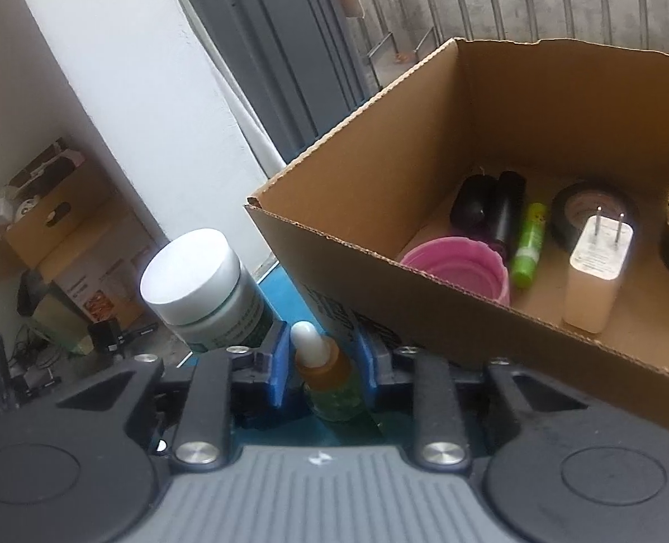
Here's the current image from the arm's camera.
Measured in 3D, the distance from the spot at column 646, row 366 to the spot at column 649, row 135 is 23.4 centimetres.
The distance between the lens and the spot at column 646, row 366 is 8.9 centimetres.
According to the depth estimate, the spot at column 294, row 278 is 24.4 centimetres from the camera.
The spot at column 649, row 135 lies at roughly 22.8 centimetres from the camera.
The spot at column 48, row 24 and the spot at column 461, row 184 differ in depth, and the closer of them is the spot at column 461, row 184.
